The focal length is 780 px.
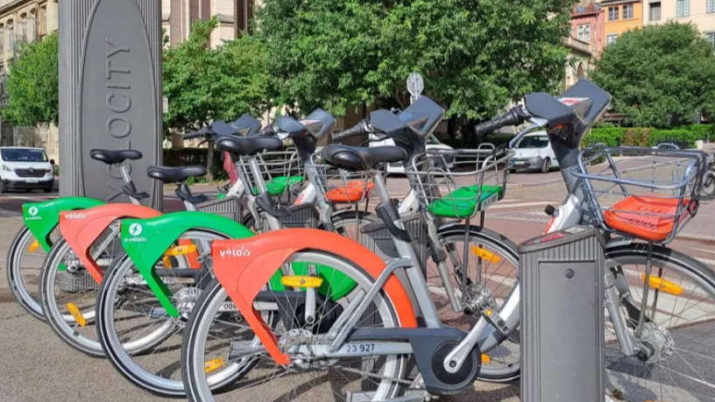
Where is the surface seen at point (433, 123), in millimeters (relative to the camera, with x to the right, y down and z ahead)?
(373, -379, 3827)

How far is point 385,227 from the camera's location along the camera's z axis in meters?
3.72

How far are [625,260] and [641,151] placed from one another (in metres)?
0.46

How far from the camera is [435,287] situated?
3853mm

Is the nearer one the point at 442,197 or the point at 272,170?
the point at 442,197

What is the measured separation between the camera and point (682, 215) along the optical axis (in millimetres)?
2990

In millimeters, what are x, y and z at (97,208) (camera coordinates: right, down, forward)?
(-1557, 46, 4762)

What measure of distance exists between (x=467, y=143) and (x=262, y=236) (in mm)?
32494

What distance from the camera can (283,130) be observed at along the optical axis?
4.76 metres

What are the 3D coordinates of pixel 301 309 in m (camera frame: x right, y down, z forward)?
(-0.23, 0.46, 3.31)

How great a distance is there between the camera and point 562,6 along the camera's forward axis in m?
31.2

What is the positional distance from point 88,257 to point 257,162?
1.15 metres

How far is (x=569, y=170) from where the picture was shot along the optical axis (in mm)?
3321

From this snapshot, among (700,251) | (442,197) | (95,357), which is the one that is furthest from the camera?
(700,251)

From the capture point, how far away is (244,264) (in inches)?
124

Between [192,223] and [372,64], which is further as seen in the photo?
[372,64]

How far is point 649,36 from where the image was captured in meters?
50.3

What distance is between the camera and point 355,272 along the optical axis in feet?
10.4

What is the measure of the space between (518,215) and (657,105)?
1525 inches

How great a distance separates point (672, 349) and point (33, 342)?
3.94m

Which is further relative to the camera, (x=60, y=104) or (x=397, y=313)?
(x=60, y=104)

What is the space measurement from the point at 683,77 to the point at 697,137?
13.1 feet

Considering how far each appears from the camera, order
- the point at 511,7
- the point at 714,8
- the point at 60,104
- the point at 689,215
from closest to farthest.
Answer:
the point at 689,215
the point at 60,104
the point at 511,7
the point at 714,8
